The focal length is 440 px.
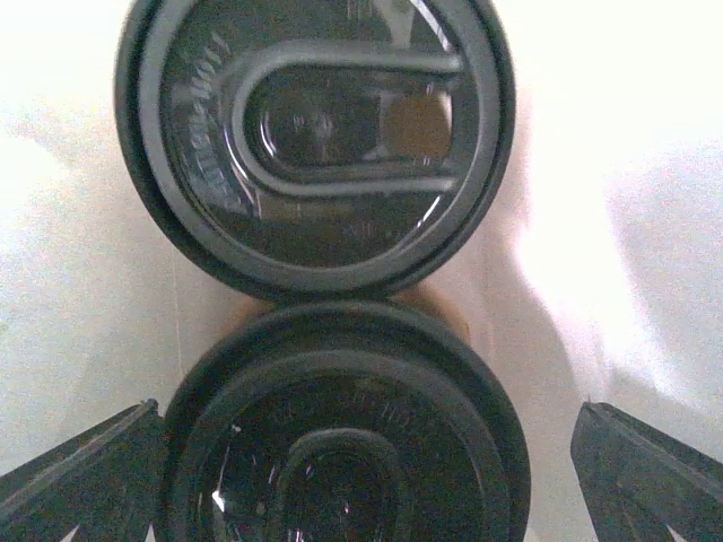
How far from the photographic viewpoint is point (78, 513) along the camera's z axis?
0.068 m

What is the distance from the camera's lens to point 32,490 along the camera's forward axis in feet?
0.200

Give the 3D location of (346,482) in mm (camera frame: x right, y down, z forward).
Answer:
(-3, 50, 105)

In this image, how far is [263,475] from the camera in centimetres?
10.1

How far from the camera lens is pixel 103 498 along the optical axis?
0.243ft

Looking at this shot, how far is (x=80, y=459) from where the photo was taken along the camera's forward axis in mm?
70

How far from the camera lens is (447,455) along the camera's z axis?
103 millimetres

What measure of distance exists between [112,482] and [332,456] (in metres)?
0.046

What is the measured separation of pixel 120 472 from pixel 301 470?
0.040m

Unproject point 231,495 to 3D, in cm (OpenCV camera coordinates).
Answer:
(-2.9, 5.2, 10.1)

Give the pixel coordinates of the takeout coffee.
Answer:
(345, 442)

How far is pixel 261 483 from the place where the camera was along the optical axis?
0.334 feet

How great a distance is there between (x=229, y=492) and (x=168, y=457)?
0.054ft

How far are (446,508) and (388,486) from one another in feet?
0.049

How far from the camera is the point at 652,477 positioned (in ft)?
0.225
